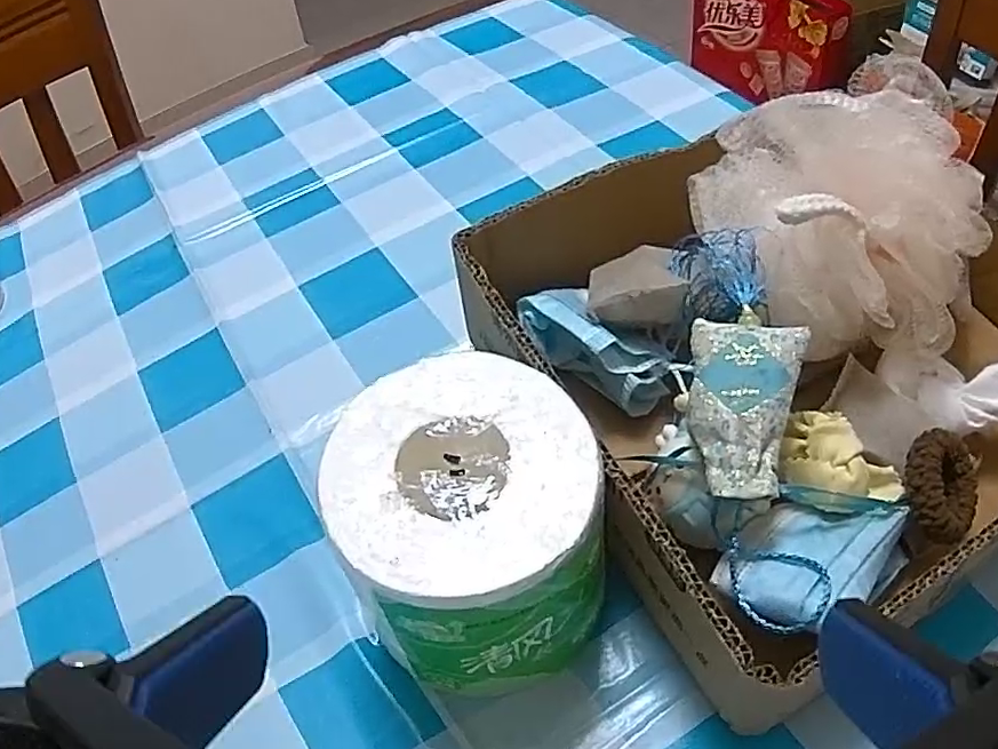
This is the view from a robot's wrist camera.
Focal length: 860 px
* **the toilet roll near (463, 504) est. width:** 9.3 cm
